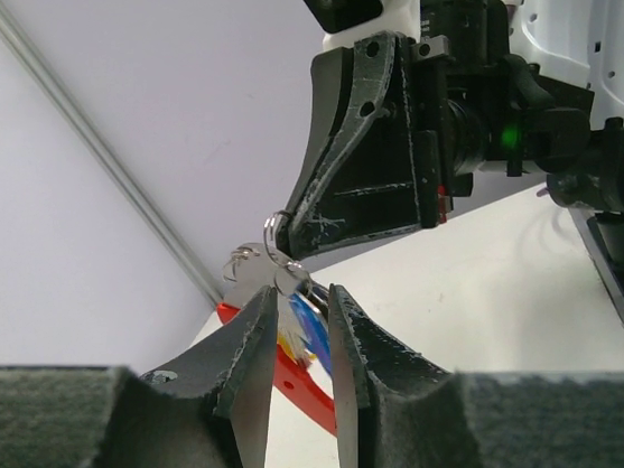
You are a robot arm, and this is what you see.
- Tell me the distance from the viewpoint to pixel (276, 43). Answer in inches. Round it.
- Pixel (276, 43) sits about 28 inches away.
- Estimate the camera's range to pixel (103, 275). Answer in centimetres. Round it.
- The camera is 81 centimetres from pixel (103, 275).
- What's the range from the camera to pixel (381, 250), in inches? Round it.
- Around 30 inches.
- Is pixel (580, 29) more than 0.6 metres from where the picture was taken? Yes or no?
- No
